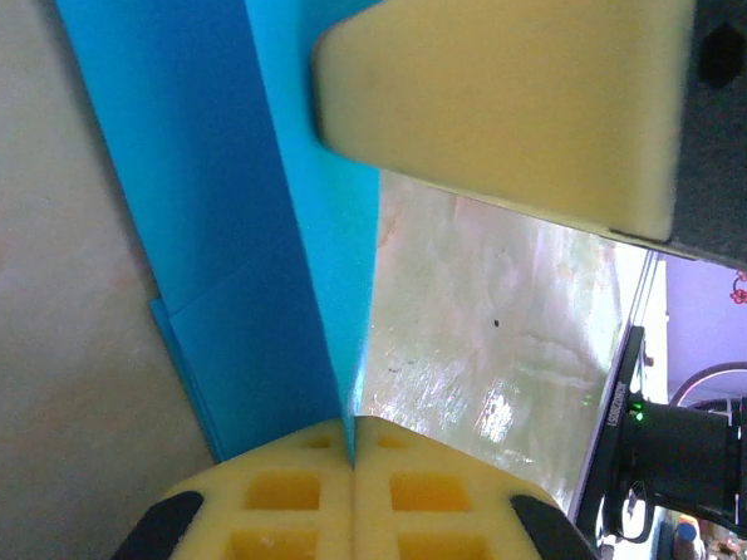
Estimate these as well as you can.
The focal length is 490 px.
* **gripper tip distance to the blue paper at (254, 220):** 46 mm
